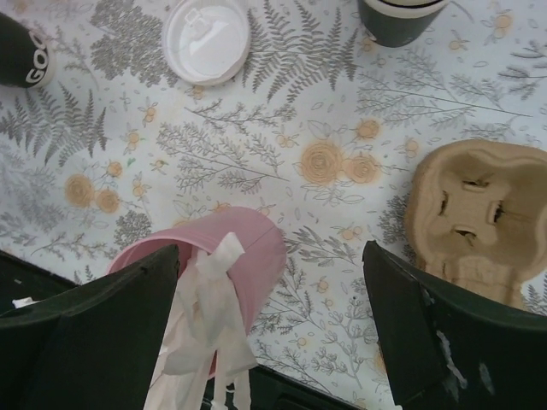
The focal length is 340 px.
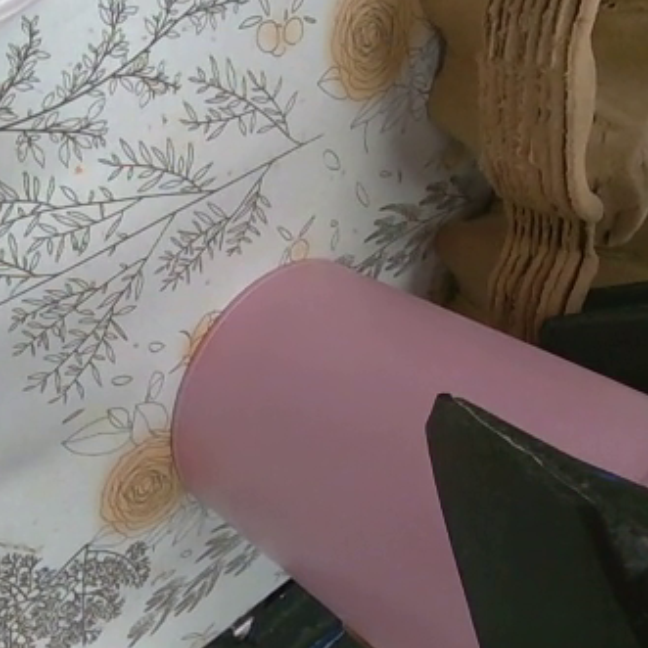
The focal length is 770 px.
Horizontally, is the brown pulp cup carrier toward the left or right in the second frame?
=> right
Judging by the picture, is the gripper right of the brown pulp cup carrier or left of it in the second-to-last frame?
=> left
